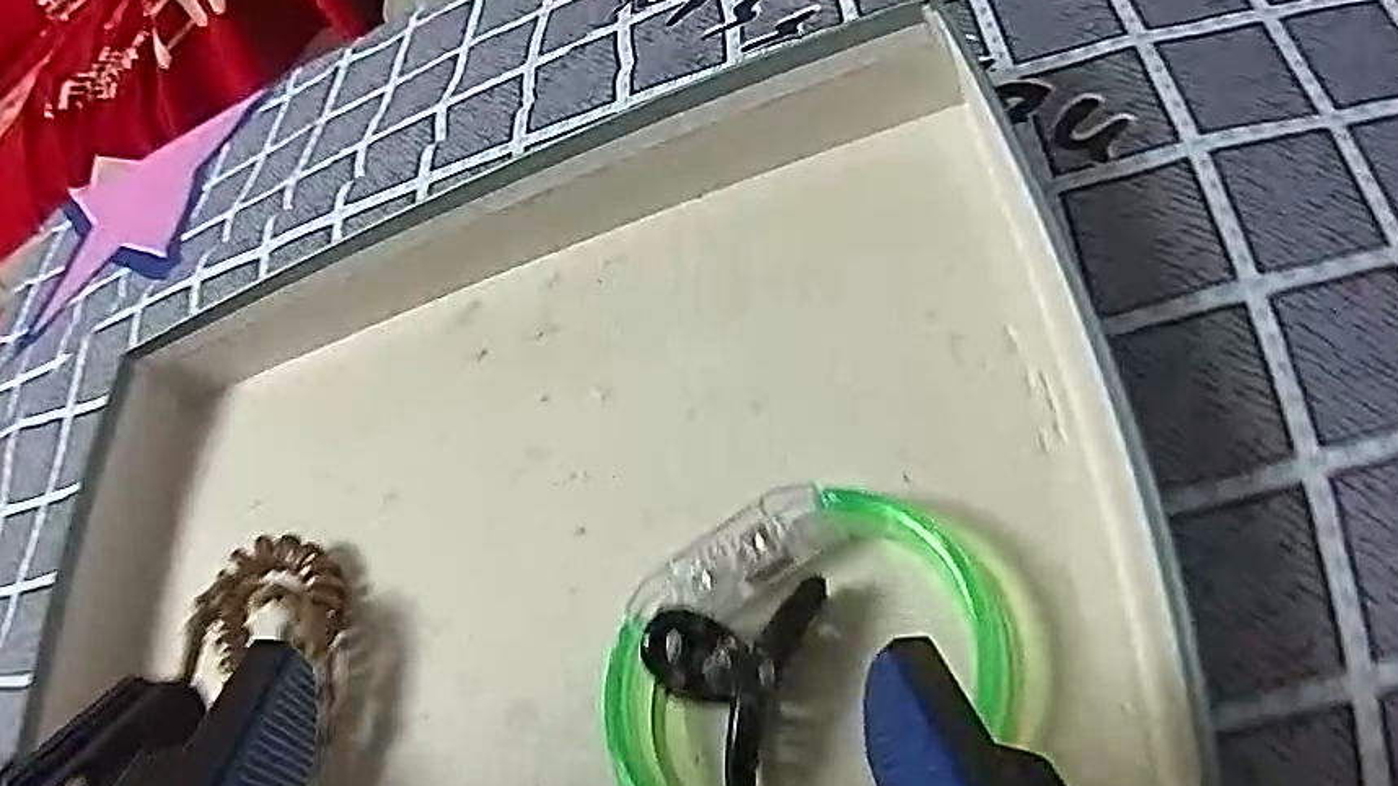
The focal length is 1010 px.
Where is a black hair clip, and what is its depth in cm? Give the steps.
Position in the image: (690, 648)
Edge pixels: (642, 636), (778, 687)
Apparent size = sqrt((778 - 642)**2 + (687 - 636)**2) = 145 px
Actual size ~ 2.7 cm
Depth = focal length * actual size / apparent size = 1010 * 2.7 / 145 = 18.8 cm
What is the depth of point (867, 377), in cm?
21.4
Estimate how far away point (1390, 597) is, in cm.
13.3
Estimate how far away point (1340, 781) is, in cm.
12.3
